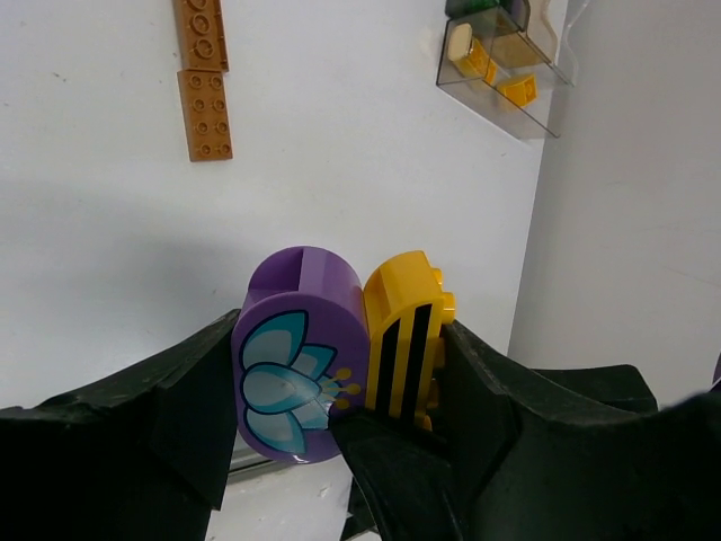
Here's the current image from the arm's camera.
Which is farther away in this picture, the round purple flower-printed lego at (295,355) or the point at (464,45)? The point at (464,45)
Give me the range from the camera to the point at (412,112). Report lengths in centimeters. Roughly 49.6 cm
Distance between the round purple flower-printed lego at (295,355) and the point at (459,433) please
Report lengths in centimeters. Roughly 4.8 cm
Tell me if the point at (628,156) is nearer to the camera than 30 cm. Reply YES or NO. NO
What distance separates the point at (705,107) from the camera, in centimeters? Roughly 61.4 cm
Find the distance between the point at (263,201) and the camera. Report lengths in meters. Roughly 0.381 m
